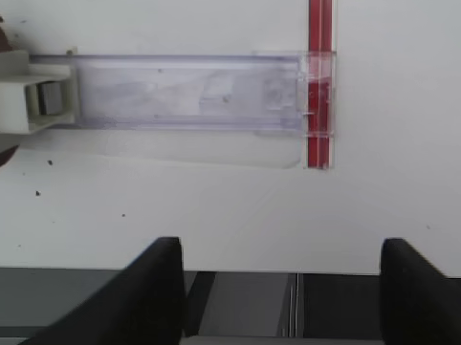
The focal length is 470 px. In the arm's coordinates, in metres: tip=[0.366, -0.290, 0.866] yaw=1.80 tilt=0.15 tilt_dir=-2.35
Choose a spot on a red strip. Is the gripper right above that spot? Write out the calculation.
Red strip: at (315, 118)
Going straight down, the gripper lands at: (298, 162)
Error right in the picture ≈ 0.008 m
Error up in the picture ≈ 0.022 m
Picture right, in the arm's axes = (cos(yaw), sin(yaw)) = (cos(1.80), sin(1.80)) = (-0.227, 0.974)
Picture up, in the arm's axes = (-sin(yaw), cos(yaw)) = (-0.974, -0.227)
Move = error right × picture right + error up × picture up = 0.008 × (-0.227, 0.974) + 0.022 × (-0.974, -0.227) = (-0.023, 0.003) m
New position = tip + move = (0.366, -0.290) + (-0.023, 0.003) = (0.343, -0.287) m
Distance to move = √((-0.023)² + 0.003²) = 0.023 m
Lined up (within 0.02 m)? 0.023 ≥ 0.02, so no
